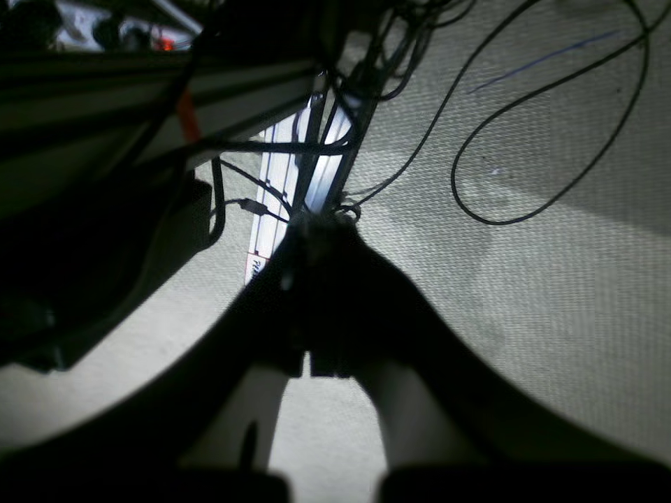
### Okay, the spot at (171, 144) versus the spot at (13, 189): which one's closer to the camera?
A: the spot at (171, 144)
B: the spot at (13, 189)
B

### I'd like the distance from the camera to the spot at (317, 423).
A: 83.1 cm
B: 41.8 cm
A

### Can you tell how far the spot at (9, 333) is from the camera?
A: 8.0 cm
B: 4.7 cm
C: 13.7 cm
C

### What is the distance between the camera and the spot at (291, 179)?
A: 35.6 cm
B: 24.0 cm
C: 78.0 cm
D: 52.7 cm
D

### Guess how far the spot at (162, 181) is from the lens.
A: 19.1 cm
B: 11.9 cm
A

### What depth would a depth sensor at the camera report for the spot at (31, 327)?
A: 5.2 cm
B: 8.5 cm
C: 13.7 cm
C

### Any idea how far the spot at (31, 327) is from the spot at (291, 179)?
A: 68.5 cm
B: 41.3 cm
C: 24.9 cm
D: 113.7 cm
B

### For the log: distance between the spot at (13, 189) and the spot at (162, 181)?
A: 6.7 cm
B: 13.2 cm
A

